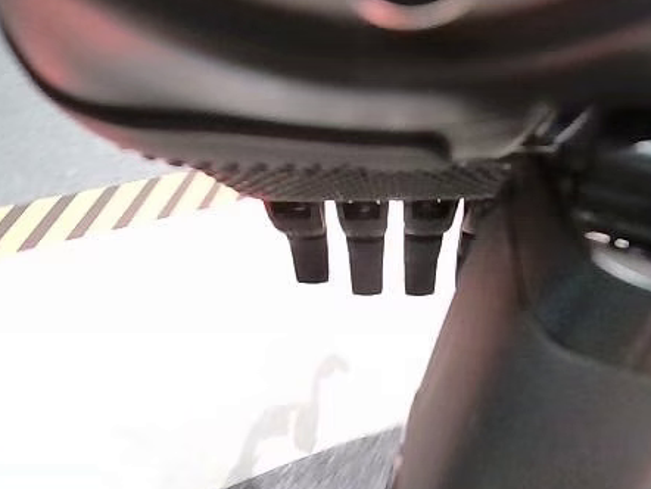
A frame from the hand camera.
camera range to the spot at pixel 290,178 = 7.9 cm
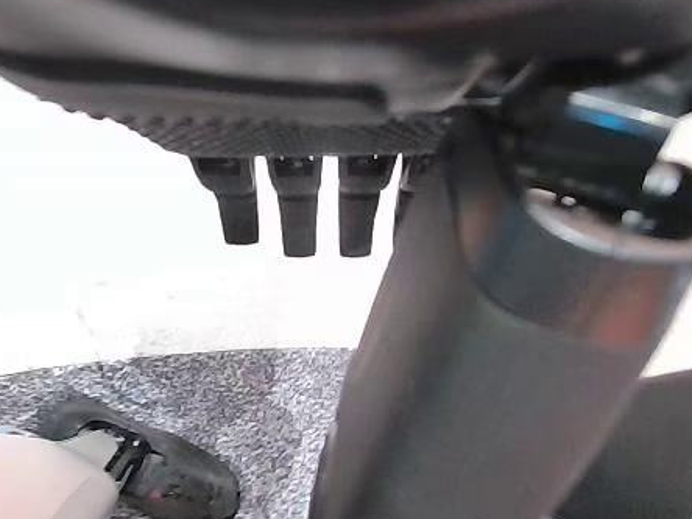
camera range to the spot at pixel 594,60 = 5.0 cm
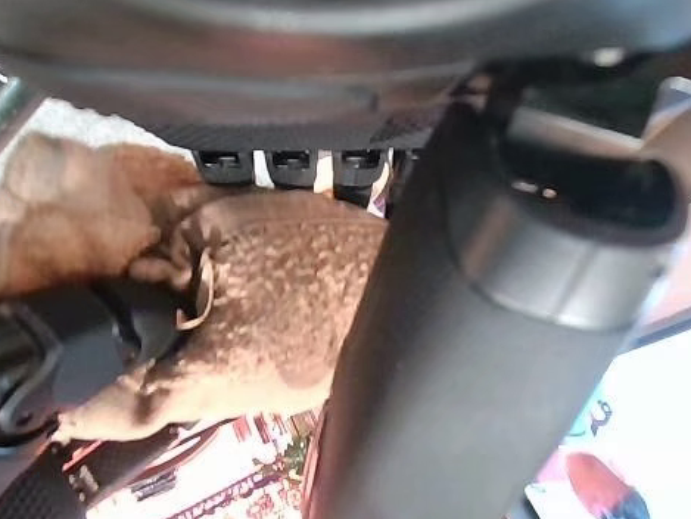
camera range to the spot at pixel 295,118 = 7.0 cm
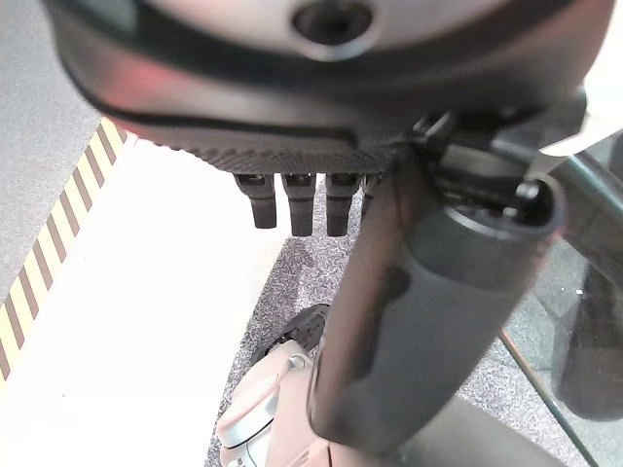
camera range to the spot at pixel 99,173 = 64.7 cm
